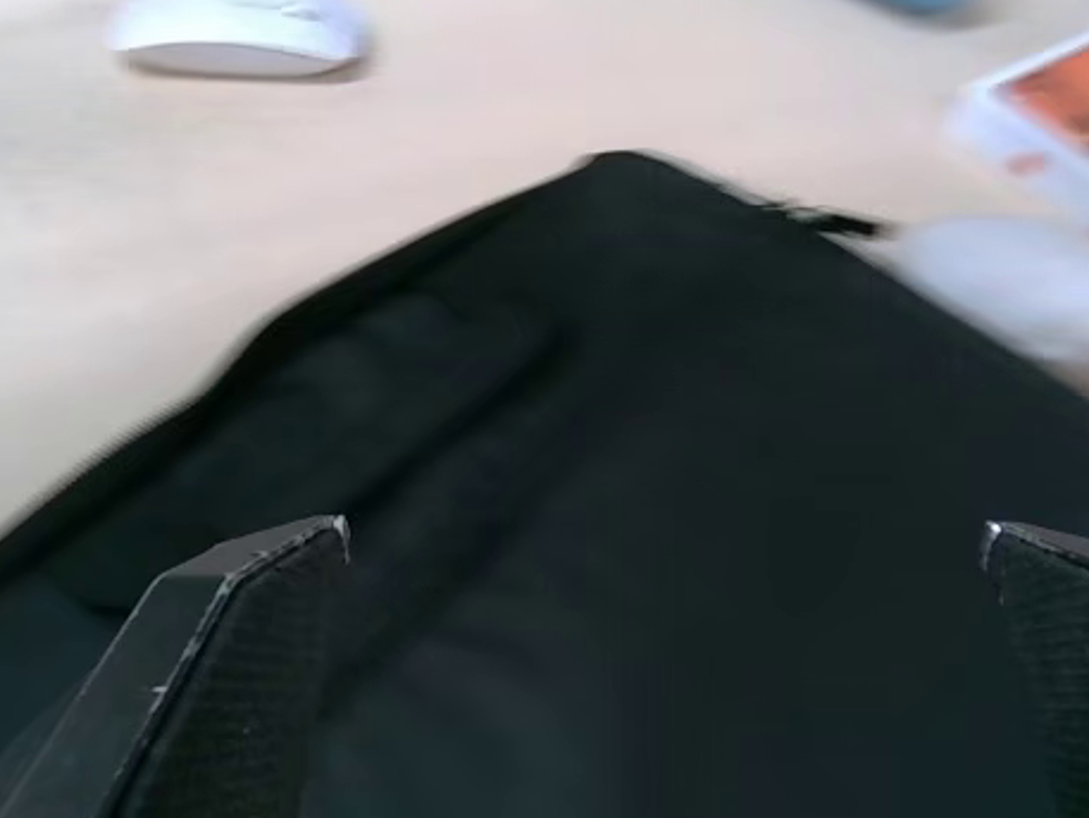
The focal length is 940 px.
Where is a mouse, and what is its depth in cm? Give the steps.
Pixel: (229, 29)
Endpoints: (110, 27), (365, 27)
Size in the image = 365 - 110 = 255 px
Real size ≈ 11.0 cm
Distance = focal length · real size / size in the image = 940 · 11.0 / 255 = 40.5 cm
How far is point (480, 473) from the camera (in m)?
0.260
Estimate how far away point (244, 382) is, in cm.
26.6
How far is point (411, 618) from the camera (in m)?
0.230
